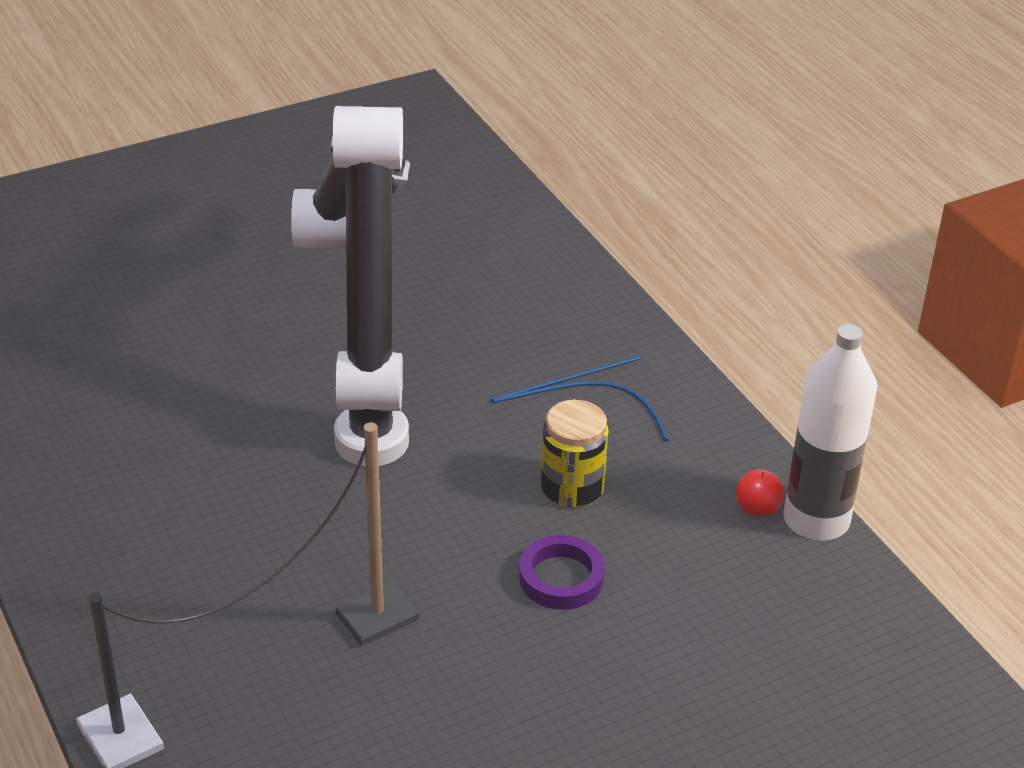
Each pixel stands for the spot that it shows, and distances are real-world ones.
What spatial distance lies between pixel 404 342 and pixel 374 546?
1.844 ft

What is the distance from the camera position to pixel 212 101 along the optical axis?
4.547 meters

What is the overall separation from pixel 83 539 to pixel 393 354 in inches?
18.29

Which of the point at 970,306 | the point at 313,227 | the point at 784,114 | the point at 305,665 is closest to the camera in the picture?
the point at 305,665

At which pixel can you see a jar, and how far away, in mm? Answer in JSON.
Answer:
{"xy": [574, 453], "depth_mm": 2352}

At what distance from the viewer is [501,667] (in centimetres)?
220.9

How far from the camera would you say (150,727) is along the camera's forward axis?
83.04 inches

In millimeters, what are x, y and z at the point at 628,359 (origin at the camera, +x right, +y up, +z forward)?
(168, 35, 2648)

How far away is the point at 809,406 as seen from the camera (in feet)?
7.439

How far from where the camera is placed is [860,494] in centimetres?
352.1

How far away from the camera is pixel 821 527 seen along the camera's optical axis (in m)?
2.370

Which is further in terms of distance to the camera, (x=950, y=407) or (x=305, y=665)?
(x=950, y=407)

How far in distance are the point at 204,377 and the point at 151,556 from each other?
0.354 metres

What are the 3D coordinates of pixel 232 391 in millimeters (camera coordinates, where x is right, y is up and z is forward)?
(-393, -11, 2585)

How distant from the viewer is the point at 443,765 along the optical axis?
209.6 cm

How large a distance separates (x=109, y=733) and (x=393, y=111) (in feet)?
2.708

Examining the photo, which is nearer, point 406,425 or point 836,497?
point 836,497

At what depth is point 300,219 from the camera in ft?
7.819
